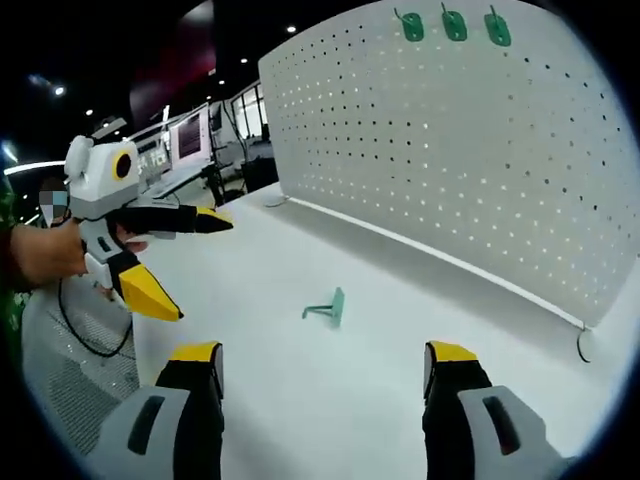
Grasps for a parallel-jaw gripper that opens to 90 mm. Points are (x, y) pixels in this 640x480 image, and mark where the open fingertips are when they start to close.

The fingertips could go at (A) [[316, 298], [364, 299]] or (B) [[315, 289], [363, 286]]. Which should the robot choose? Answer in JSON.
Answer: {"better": "A", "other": "misses"}

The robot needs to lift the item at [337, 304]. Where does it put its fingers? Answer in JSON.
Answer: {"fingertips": [[324, 306], [353, 308]]}

